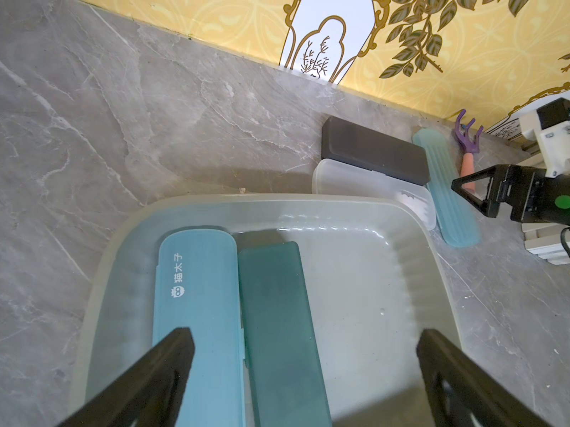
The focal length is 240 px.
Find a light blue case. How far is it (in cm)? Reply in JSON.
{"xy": [193, 314], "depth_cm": 22.1}
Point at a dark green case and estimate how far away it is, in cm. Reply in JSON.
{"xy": [279, 332], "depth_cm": 24.0}
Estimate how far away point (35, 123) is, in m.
0.25
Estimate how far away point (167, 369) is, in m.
0.08
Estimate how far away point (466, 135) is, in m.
0.54
